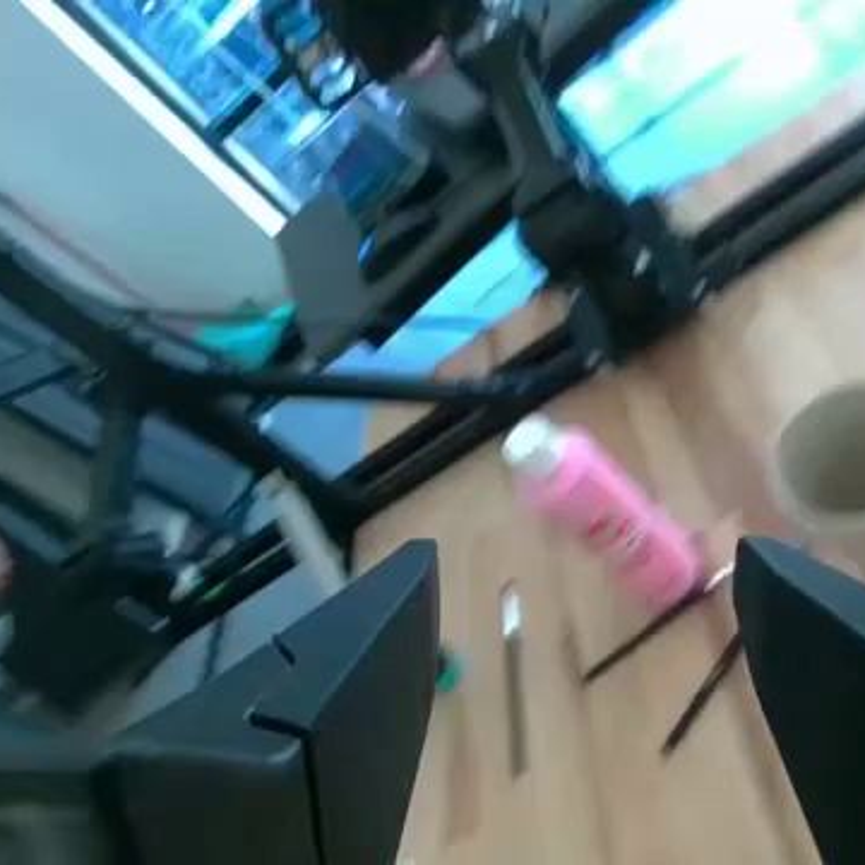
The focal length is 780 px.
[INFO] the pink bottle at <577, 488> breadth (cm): 4.7
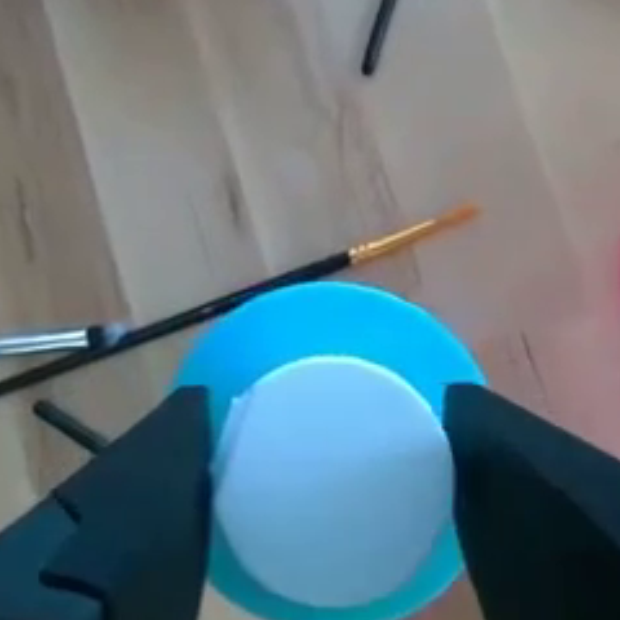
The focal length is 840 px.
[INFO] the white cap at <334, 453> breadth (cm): 2.6
